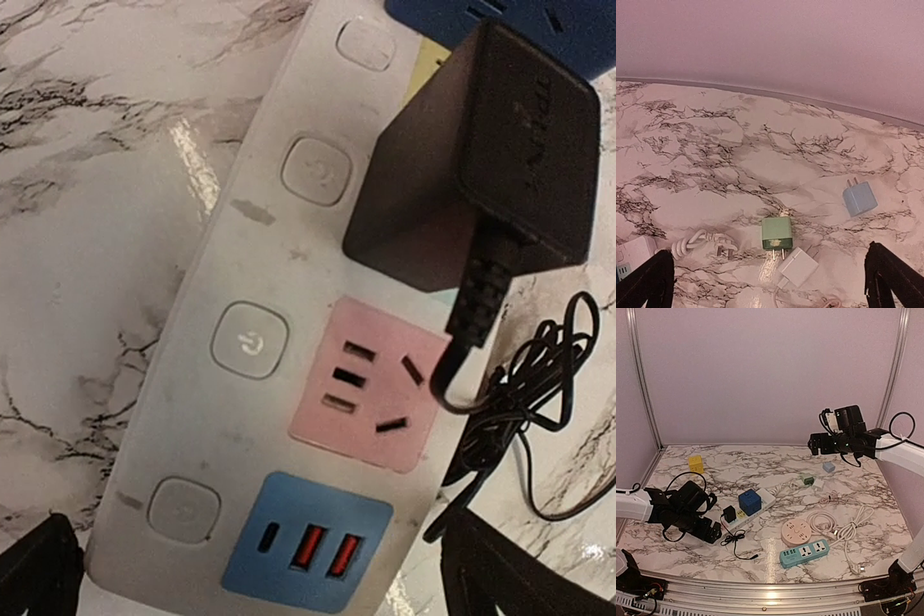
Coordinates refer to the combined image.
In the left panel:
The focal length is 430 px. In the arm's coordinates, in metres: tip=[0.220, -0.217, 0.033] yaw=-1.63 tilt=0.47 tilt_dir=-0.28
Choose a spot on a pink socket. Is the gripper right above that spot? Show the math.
Pink socket: pixel (371, 385)
Where the gripper would land: (259, 542)
Error right in the image ≈ 0.026 m
Error up in the image ≈ 0.037 m
Image right, in the arm's axes = (cos(yaw), sin(yaw)) = (cos(-1.63), sin(-1.63)) = (-0.059, -0.998)
Image up, in the arm's axes = (-sin(yaw), cos(yaw)) = (0.998, -0.059)
Move = error right × image right + error up × image up = 0.026 × (-0.059, -0.998) + 0.037 × (0.998, -0.059) = (0.035, -0.028) m
Goal = tip + move = (0.220, -0.217) + (0.035, -0.028) = (0.255, -0.245) m
Distance to move = √(0.035² + (-0.028)²) = 0.045 m
Lined up (within 0.02 m)? 0.045 ≥ 0.02, so no
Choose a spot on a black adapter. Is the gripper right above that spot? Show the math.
Black adapter: pixel (473, 161)
Where the gripper would land: (259, 542)
Error right in the image ≈ 0.023 m
Error up in the image ≈ 0.071 m
Image right, in the arm's axes = (cos(yaw), sin(yaw)) = (cos(-1.63), sin(-1.63)) = (-0.059, -0.998)
Image up, in the arm's axes = (-sin(yaw), cos(yaw)) = (0.998, -0.059)
Move = error right × image right + error up × image up = 0.023 × (-0.059, -0.998) + 0.071 × (0.998, -0.059) = (0.070, -0.027) m
Goal = tip + move = (0.220, -0.217) + (0.070, -0.027) = (0.290, -0.244) m
Distance to move = √(0.070² + (-0.027)²) = 0.075 m
Lined up (within 0.02 m)? 0.075 ≥ 0.02, so no
